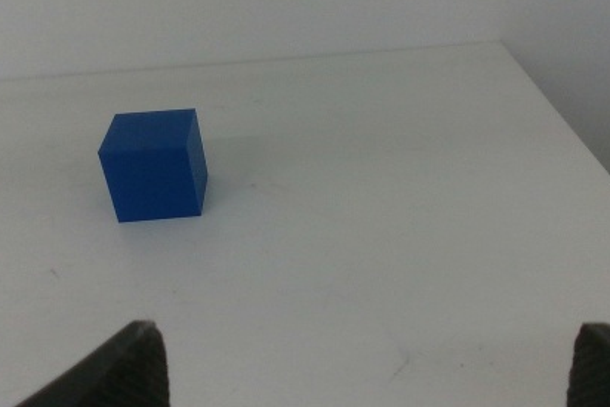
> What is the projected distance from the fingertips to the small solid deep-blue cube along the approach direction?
27.1 centimeters
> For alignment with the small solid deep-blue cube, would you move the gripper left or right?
left
